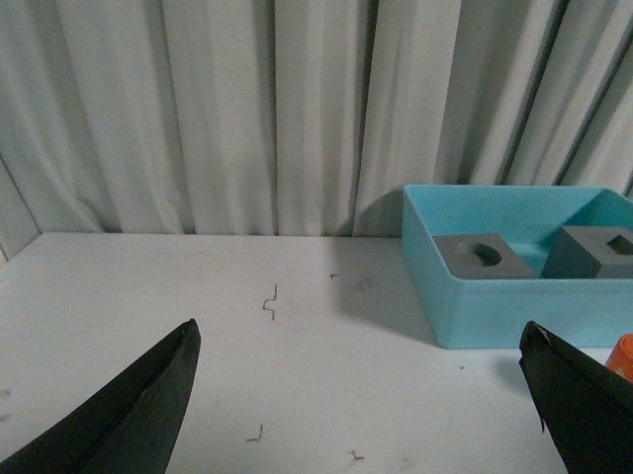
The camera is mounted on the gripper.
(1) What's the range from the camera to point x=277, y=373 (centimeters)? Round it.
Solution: 41 centimeters
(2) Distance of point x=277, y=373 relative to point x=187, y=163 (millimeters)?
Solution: 326 millimeters
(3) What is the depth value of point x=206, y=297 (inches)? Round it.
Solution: 20 inches
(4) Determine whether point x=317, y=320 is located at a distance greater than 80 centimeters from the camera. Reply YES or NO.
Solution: NO
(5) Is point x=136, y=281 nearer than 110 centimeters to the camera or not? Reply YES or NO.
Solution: YES
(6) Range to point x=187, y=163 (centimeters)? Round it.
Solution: 56 centimeters
